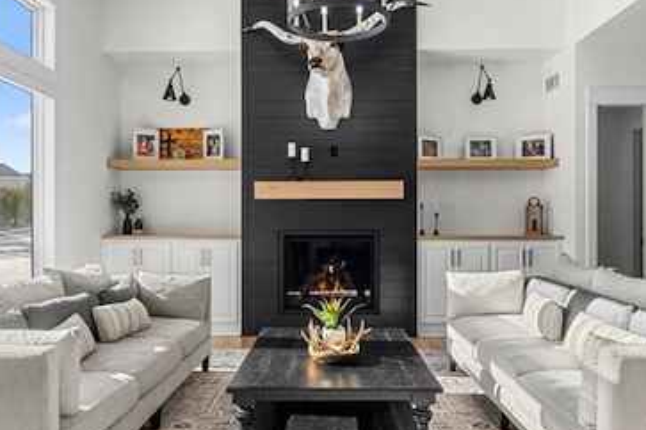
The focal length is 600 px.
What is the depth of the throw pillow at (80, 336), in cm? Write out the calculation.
Opposite edges: (65, 320), (94, 351)
Actual size ~ 22.6 cm
Apparent size = sqrt((94 - 65)**2 + (351 - 320)**2) = 42 px
Depth = focal length * actual size / apparent size = 600 * 22.6 / 42 = 322.9 cm
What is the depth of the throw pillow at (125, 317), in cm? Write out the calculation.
Opposite edges: (95, 326), (148, 313)
Actual size ~ 32.8 cm
Apparent size = sqrt((148 - 95)**2 + (326 - 313)**2) = 55 px
Depth = focal length * actual size / apparent size = 600 * 32.8 / 55 = 357.8 cm
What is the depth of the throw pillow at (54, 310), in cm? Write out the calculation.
Opposite edges: (22, 309), (92, 313)
Actual size ~ 37.4 cm
Apparent size = sqrt((92 - 22)**2 + (313 - 309)**2) = 70 px
Depth = focal length * actual size / apparent size = 600 * 37.4 / 70 = 320.6 cm
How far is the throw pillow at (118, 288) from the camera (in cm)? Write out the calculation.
Opposite edges: (97, 296), (137, 285)
Actual size ~ 27.2 cm
Apparent size = sqrt((137 - 97)**2 + (296 - 285)**2) = 41 px
Depth = focal length * actual size / apparent size = 600 * 27.2 / 41 = 398.0 cm
